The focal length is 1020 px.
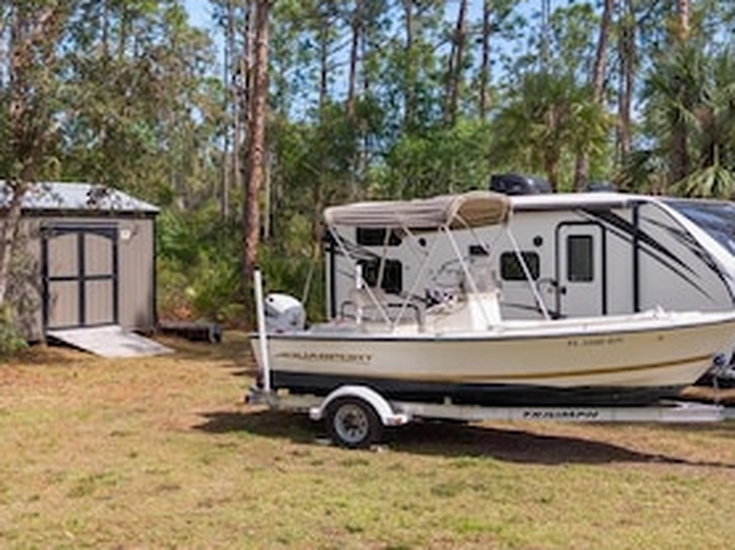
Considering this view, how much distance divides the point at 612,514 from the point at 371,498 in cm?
167

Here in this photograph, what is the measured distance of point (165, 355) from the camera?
16.5m

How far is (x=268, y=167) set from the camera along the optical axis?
113 ft

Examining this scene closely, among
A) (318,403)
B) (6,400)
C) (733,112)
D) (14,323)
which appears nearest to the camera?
(318,403)

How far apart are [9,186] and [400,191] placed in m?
16.7

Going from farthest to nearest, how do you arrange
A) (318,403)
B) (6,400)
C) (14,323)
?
(14,323), (6,400), (318,403)

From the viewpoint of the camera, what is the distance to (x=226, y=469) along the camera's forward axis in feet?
27.6

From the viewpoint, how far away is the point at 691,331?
334 inches

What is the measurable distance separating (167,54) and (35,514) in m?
8.45

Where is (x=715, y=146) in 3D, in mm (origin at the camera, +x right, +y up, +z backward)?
(6517, 2449, -20162)

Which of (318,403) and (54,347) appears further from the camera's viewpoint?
(54,347)

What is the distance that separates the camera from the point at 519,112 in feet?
70.6

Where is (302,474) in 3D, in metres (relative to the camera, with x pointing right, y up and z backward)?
(-0.54, -1.62, -8.29)

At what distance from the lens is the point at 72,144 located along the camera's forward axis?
14288 mm

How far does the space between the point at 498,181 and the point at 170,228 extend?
1517 centimetres

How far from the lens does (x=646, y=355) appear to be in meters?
8.69

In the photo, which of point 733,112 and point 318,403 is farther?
point 733,112

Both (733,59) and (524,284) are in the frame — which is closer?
(524,284)

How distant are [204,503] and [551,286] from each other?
271 inches

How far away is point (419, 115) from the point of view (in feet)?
105

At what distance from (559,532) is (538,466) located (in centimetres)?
205

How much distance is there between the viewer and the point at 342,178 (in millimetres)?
31675

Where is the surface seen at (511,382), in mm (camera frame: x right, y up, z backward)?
(1225, -927, -9073)
